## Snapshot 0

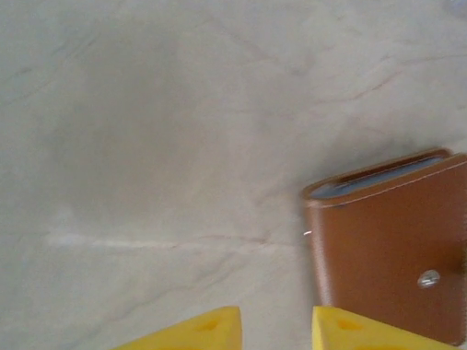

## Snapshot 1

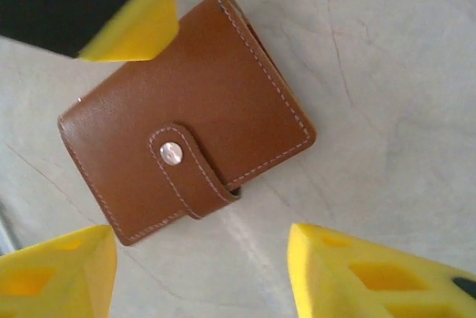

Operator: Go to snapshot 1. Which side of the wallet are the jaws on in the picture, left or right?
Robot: right
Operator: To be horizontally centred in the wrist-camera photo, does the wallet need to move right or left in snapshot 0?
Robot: left
